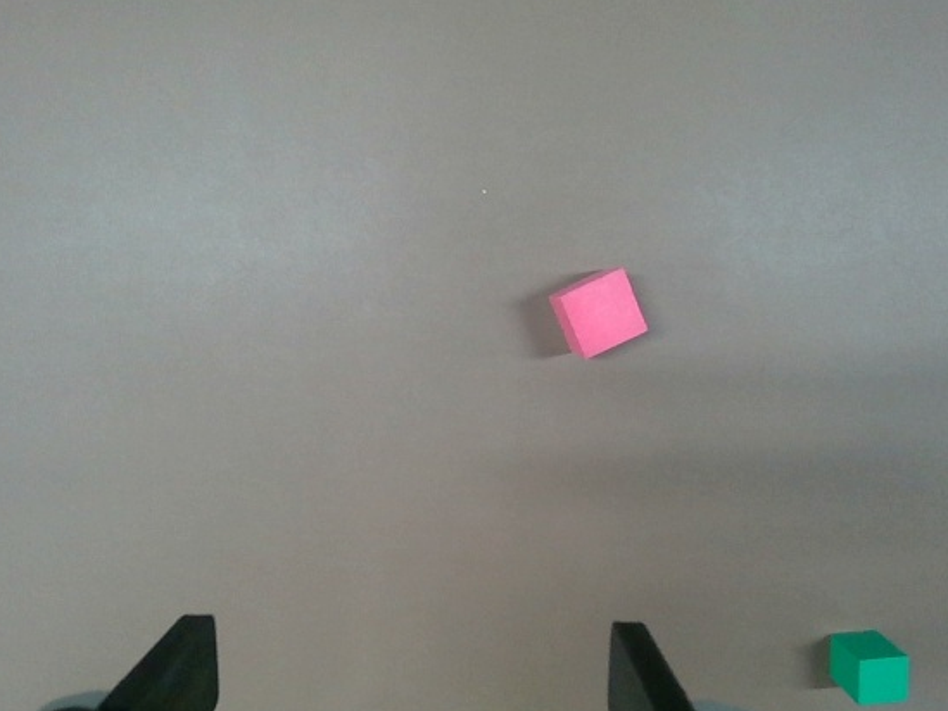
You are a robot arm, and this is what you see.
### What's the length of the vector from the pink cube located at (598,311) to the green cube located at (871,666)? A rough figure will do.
roughly 444 mm

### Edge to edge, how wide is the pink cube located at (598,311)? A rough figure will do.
roughly 66 mm

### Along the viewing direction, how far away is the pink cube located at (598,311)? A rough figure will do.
roughly 580 mm

